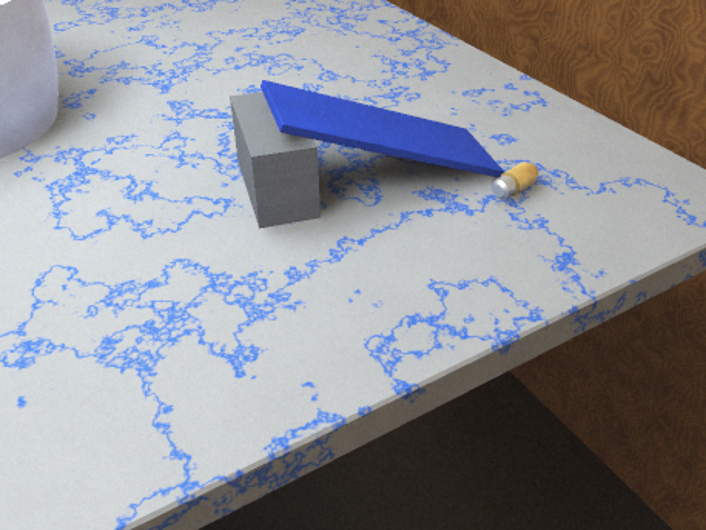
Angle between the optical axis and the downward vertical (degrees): 51
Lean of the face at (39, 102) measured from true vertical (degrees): 11
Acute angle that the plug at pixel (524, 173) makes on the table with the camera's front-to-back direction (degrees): 48
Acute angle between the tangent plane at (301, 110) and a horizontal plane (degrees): 21
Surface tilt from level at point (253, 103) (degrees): 0
